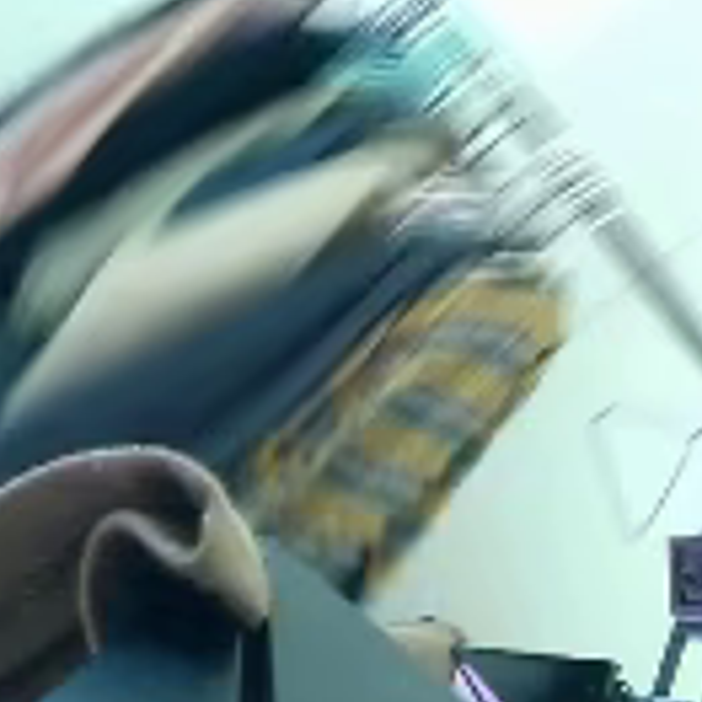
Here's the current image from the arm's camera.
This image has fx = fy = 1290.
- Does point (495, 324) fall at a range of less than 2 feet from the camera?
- no
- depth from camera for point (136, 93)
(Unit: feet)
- 4.3 feet
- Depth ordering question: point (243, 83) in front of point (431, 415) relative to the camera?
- yes
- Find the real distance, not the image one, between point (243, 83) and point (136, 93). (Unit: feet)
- 0.4 feet
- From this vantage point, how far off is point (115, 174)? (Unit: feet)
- 4.3 feet
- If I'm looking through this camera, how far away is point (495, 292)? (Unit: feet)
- 4.8 feet
